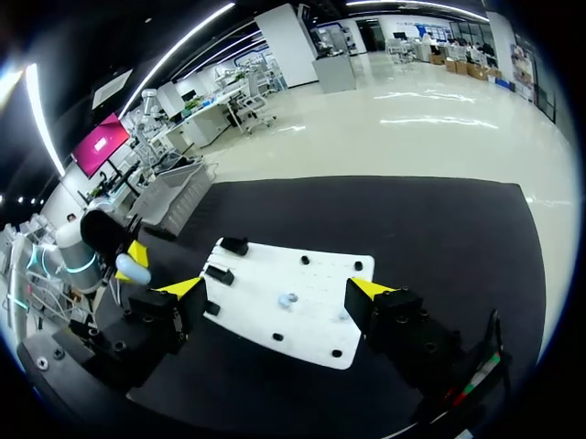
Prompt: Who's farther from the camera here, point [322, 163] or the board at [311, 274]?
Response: Point [322, 163].

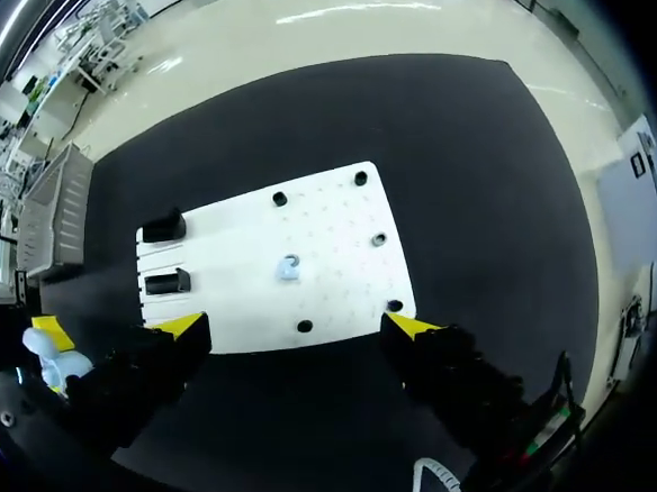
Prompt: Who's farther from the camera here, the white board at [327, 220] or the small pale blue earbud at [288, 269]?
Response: The white board.

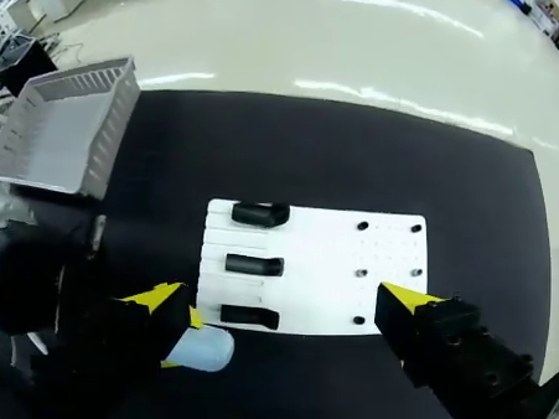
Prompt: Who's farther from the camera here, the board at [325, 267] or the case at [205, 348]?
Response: The board.

